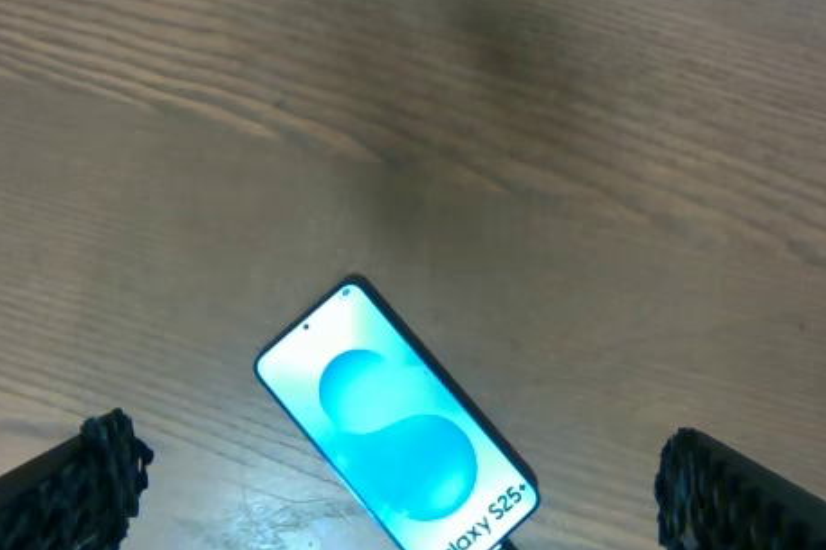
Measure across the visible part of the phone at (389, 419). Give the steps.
Real size ≈ 15.7 cm
Endpoints: (302, 317), (495, 545)
Size in pixels = √((495 - 302)² + (545 - 317)²) = 299 px
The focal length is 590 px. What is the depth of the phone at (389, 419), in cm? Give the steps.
Depth = focal length · real size / size in pixels = 590 · 15.7 / 299 = 31.0 cm
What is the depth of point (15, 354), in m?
0.321
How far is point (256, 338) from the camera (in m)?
0.324
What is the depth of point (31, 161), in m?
0.336
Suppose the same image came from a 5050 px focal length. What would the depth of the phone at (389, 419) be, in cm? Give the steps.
Depth = focal length · real size / size in pixels = 5050 · 15.7 / 299 = 265.2 cm
